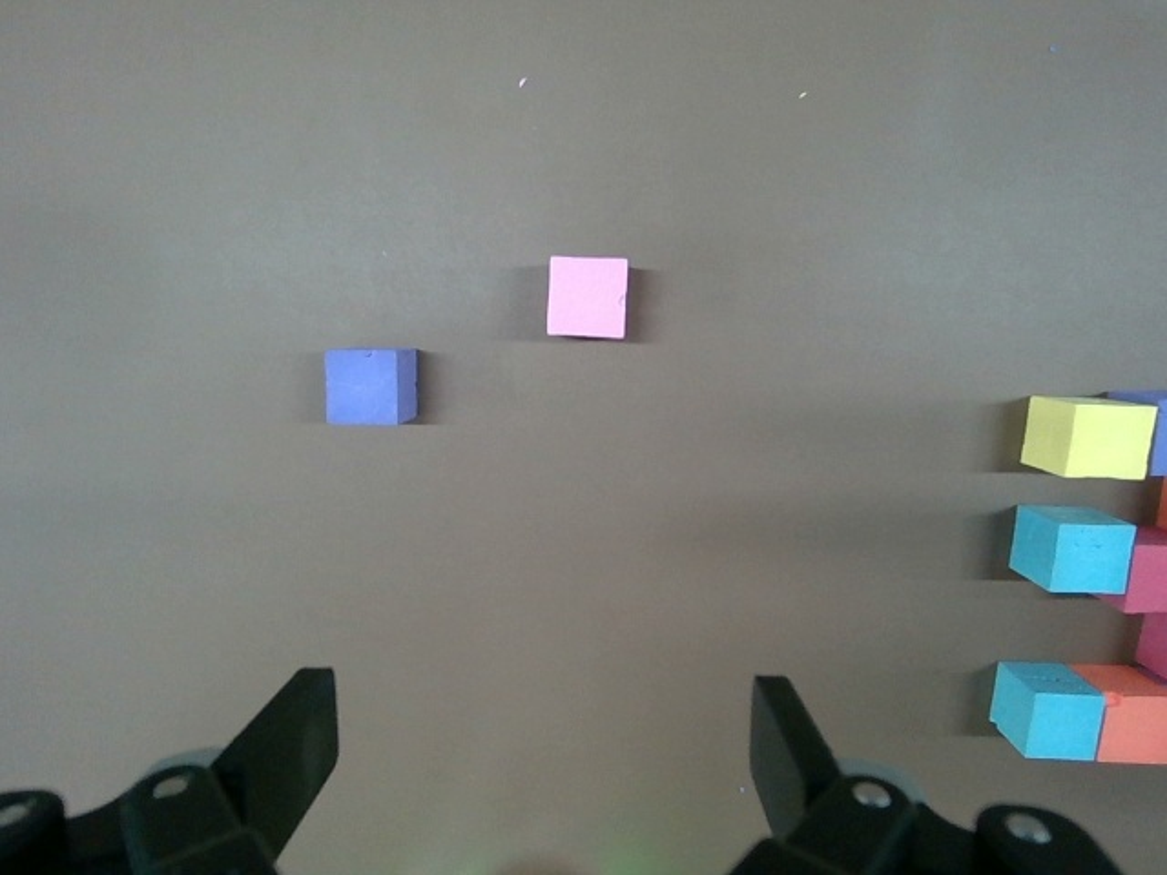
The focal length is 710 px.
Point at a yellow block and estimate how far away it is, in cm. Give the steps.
Position in the image: (1076, 436)
Endpoints: (1084, 477), (1093, 397)
Apparent span = sqrt((1093 - 1084)**2 + (477 - 397)**2) = 81 px
True span ~ 6.3 cm
Depth = focal length * true span / apparent span = 710 * 6.3 / 81 = 55.2 cm
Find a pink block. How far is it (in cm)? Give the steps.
Position in the image: (589, 287)
Endpoints: (586, 335), (589, 257)
Apparent span = sqrt((589 - 586)**2 + (335 - 257)**2) = 78 px
True span ~ 5.9 cm
Depth = focal length * true span / apparent span = 710 * 5.9 / 78 = 53.7 cm
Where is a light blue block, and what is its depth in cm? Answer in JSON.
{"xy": [1067, 547], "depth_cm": 56.6}
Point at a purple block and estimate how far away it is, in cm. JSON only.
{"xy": [1140, 396], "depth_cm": 57.4}
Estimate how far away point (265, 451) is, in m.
0.63
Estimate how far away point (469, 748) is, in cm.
67.8
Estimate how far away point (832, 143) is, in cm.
57.3
